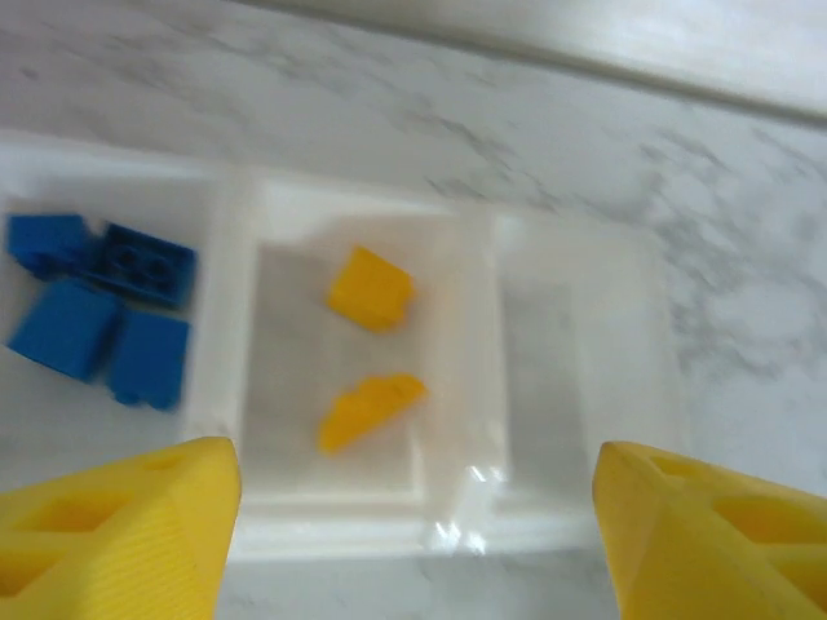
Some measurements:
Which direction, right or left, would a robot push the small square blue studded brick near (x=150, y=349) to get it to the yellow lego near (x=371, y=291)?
right
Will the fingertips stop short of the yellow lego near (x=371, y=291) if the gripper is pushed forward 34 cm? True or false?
false
